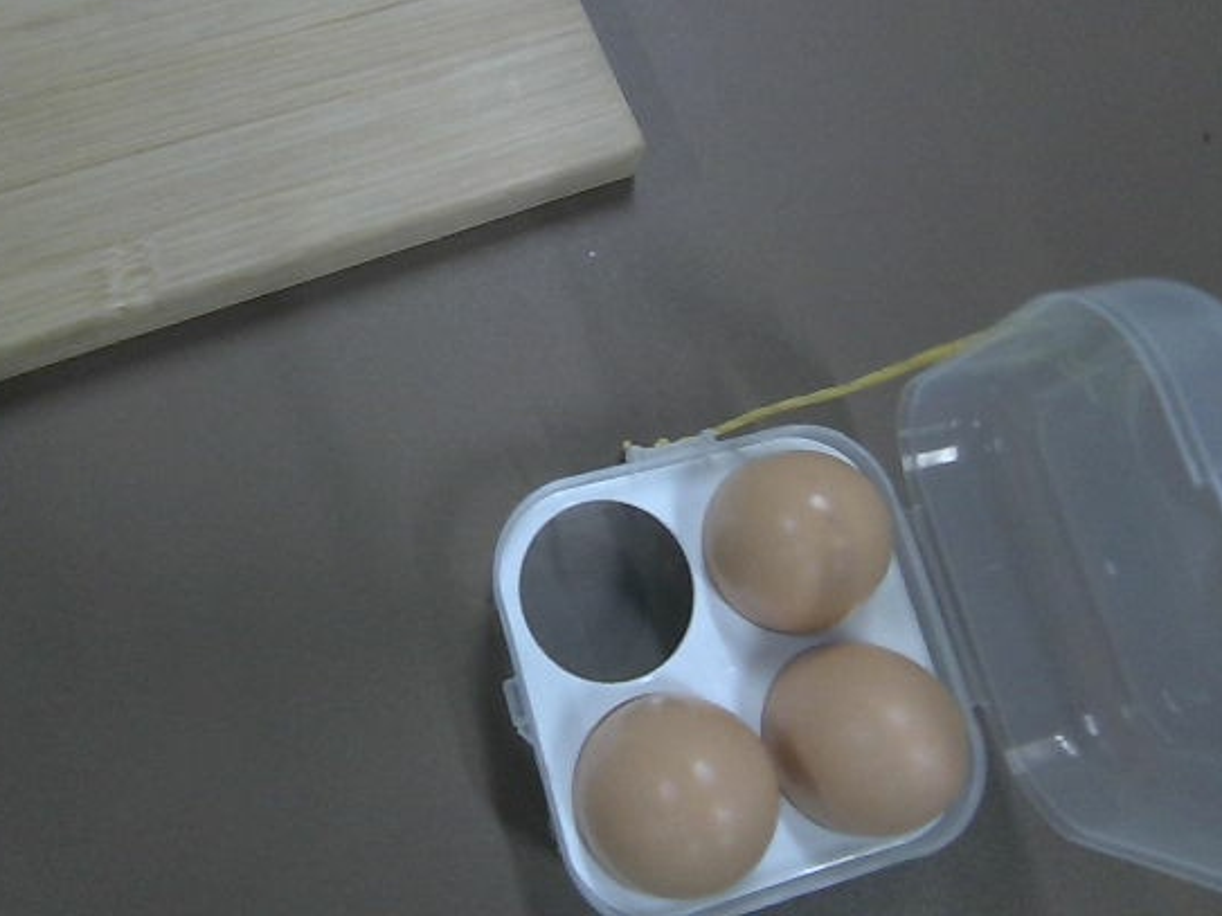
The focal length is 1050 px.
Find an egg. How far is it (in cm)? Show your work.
Pixel: (676, 797)
Opposite edges: (574, 771), (775, 822)
Span in pixels = √((775 − 574)² + (822 − 771)²) = 207 px
True span ≈ 4.3 cm
Depth = focal length × true span ÷ span in pixels = 1050 × 4.3 ÷ 207 = 21.8 cm
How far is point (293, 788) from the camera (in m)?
0.256
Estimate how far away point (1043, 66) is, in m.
0.342
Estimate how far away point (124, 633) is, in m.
0.260
